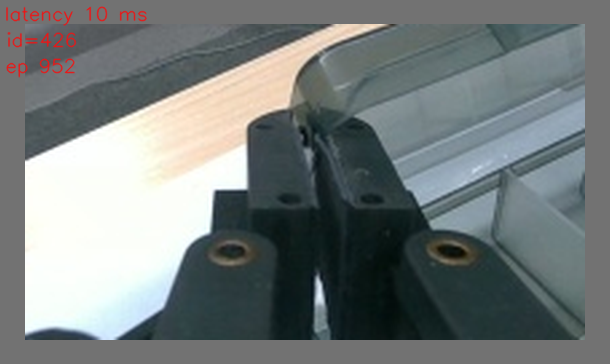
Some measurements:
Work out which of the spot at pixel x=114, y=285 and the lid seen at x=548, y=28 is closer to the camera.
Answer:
That would be the lid seen at x=548, y=28.
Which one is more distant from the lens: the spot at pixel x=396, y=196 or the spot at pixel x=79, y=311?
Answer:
The spot at pixel x=79, y=311 is farther.
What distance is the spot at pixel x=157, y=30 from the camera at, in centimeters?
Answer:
Somewhere near 175.1 cm.
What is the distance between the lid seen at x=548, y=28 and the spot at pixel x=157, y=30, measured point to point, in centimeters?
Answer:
176.2 cm
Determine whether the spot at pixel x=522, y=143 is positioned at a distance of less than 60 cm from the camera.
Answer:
Yes.
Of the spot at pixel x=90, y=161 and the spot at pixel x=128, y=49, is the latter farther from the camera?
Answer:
Yes.
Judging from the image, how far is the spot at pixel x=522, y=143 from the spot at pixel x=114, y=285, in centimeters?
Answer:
Around 18.3 cm.
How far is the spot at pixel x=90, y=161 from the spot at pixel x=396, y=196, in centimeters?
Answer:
roughly 30.9 cm
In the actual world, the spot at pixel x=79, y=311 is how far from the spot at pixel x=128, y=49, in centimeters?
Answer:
The distance is about 156.9 cm.
